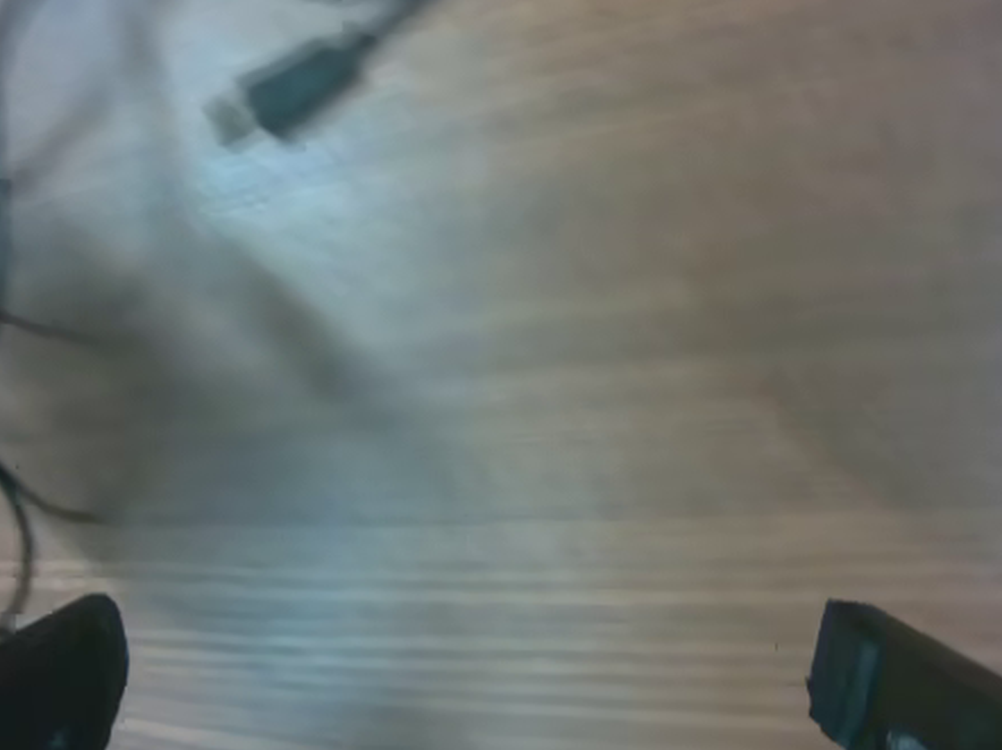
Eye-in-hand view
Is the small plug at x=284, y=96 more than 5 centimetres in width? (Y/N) N
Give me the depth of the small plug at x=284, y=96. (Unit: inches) 8.1 inches
